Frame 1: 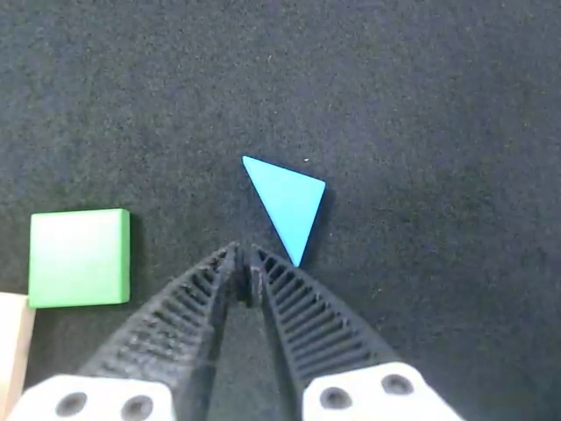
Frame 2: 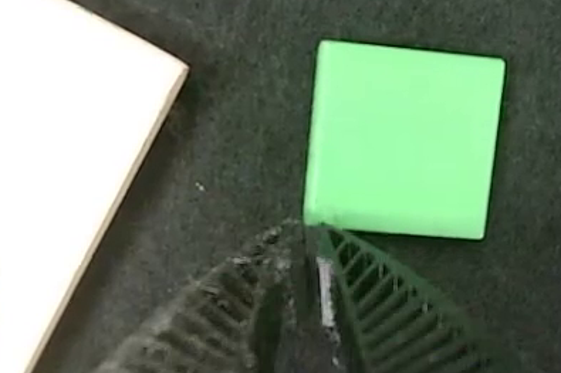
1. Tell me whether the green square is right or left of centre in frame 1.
left
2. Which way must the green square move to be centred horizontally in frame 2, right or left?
left
